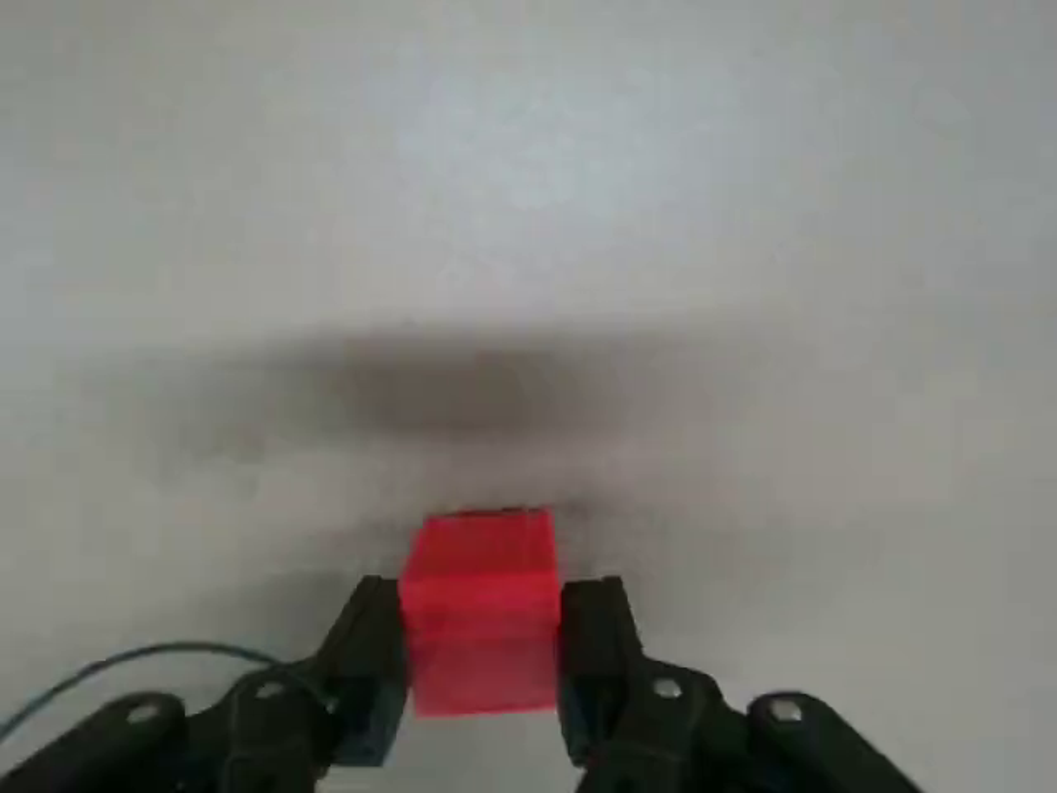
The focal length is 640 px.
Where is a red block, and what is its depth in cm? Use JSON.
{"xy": [479, 582], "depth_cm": 12.9}
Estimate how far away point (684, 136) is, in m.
0.167
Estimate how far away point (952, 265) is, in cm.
17.6
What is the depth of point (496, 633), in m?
0.130
